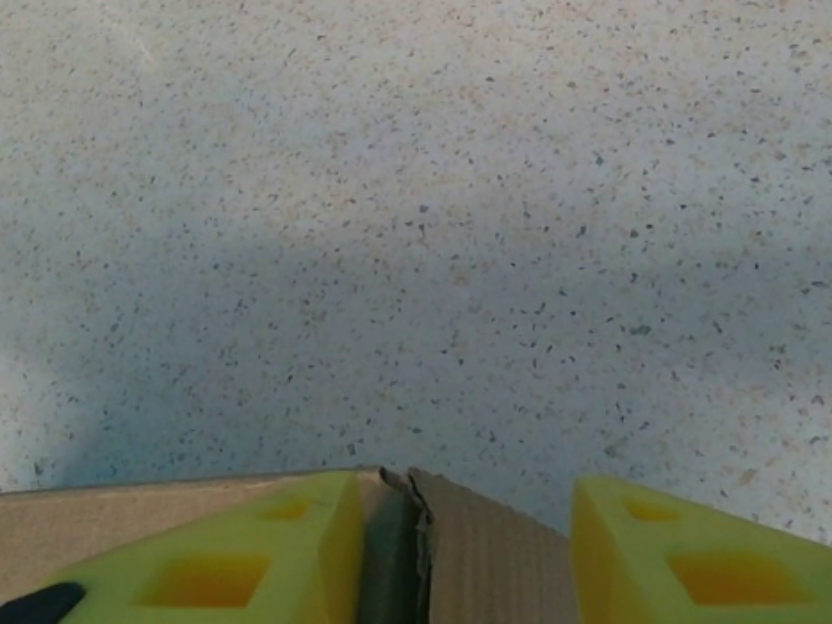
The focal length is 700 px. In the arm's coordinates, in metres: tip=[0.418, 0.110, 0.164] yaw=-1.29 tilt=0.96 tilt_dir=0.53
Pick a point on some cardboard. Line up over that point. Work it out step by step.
Cardboard: pixel (465, 591)
Where the gripper would land: (489, 518)
Gap right in the image ≈ -0.004 m
Gap up in the image ≈ -0.009 m
Image right, in the arm's axes = (cos(yaw), sin(yaw)) = (cos(-1.29), sin(-1.29)) = (0.277, -0.961)
Image up, in the arm's axes = (-sin(yaw), cos(yaw)) = (0.961, 0.277)
Move = gap right · image right + gap up · image up = -0.004 · (0.277, -0.961) + (-0.009) · (0.961, 0.277) = (-0.010, 0.001) m
Goal = tip + move = (0.418, 0.110) + (-0.010, 0.001) = (0.408, 0.111) m
Distance to move = √((-0.010)² + 0.001²) = 0.010 m
Lined up before moving (within 0.02 m)? 0.010 < 0.02, so yes
